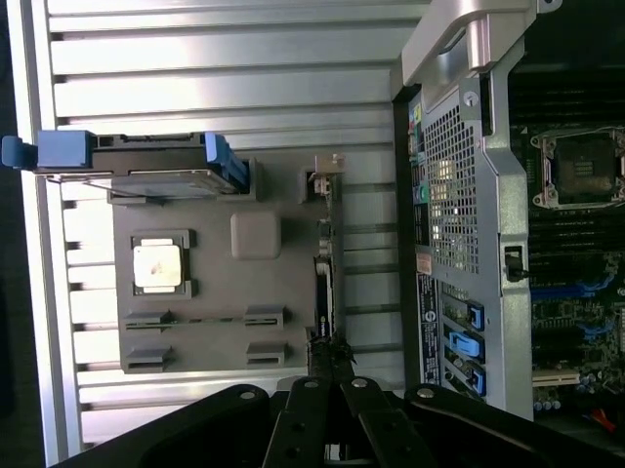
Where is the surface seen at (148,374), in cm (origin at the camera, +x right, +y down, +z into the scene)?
(-16.1, 13.5, 37.7)

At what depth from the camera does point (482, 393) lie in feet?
0.77

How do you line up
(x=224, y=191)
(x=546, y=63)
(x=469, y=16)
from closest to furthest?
(x=469, y=16) < (x=224, y=191) < (x=546, y=63)

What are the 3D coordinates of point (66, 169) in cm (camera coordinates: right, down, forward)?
(-13.7, -3.9, 21.2)

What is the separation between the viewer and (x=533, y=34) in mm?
275

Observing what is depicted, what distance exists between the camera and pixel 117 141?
214 mm

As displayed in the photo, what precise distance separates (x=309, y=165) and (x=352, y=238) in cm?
8.2

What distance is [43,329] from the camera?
371mm

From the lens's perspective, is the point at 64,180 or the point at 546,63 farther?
the point at 546,63

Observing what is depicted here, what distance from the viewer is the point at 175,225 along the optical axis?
364 mm

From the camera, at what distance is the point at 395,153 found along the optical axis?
35.8cm

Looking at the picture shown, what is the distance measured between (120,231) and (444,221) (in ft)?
0.95

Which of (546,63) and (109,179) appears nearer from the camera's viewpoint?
(109,179)

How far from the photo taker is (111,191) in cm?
31.7

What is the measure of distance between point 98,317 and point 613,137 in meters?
0.52

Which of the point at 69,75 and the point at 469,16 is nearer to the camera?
the point at 469,16

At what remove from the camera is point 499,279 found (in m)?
0.21

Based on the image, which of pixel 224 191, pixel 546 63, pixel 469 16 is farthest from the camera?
pixel 546 63

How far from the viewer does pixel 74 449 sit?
37.8 centimetres

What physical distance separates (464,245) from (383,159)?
0.15m

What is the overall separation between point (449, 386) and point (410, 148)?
21.7cm

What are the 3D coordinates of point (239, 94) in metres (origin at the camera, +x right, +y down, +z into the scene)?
(-0.069, -0.139, 0.369)

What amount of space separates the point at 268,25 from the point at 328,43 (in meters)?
0.06
